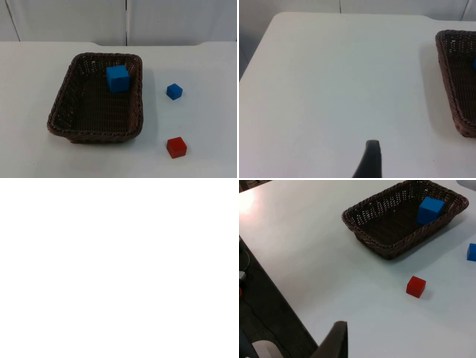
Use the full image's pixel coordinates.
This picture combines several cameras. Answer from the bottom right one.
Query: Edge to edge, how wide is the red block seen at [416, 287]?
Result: ~1.3 in
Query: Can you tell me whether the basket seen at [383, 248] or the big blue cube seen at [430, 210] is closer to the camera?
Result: The basket
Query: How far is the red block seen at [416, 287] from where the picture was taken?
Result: ~17.6 in
